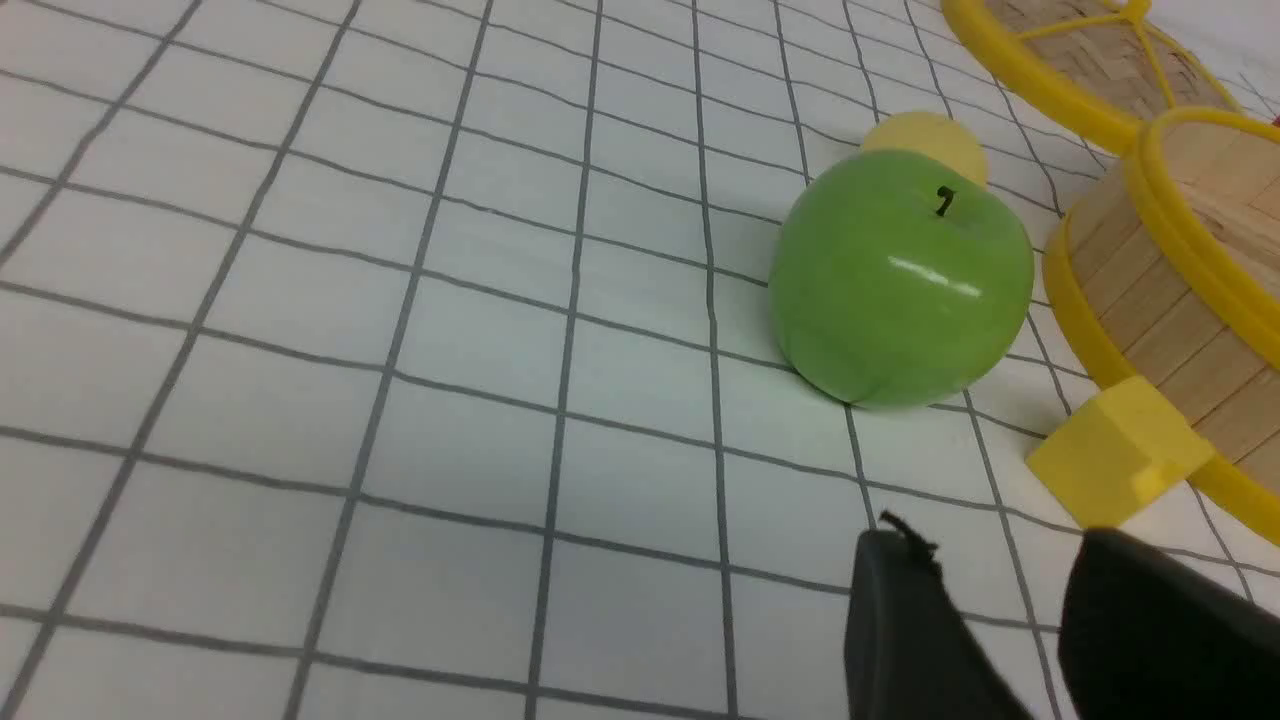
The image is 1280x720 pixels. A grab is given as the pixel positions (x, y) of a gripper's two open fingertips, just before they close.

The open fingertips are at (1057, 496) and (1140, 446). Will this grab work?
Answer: Yes

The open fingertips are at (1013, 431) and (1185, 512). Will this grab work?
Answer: Yes

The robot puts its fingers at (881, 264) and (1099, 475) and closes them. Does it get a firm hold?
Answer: No

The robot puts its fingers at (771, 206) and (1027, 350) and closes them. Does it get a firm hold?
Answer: Yes

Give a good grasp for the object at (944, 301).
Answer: [[778, 193], [1022, 365]]

